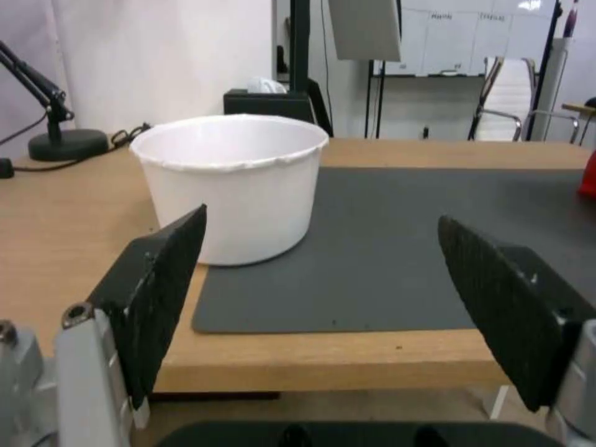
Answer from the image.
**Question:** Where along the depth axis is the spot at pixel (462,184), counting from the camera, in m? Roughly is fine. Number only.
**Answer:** 0.55

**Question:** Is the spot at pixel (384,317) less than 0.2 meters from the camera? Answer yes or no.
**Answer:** No.

